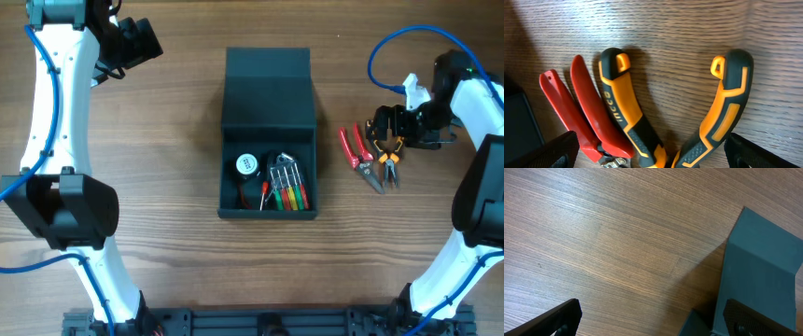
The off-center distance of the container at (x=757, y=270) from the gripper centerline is 21.9 cm right.
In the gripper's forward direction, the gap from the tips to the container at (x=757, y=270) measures 19.9 cm.
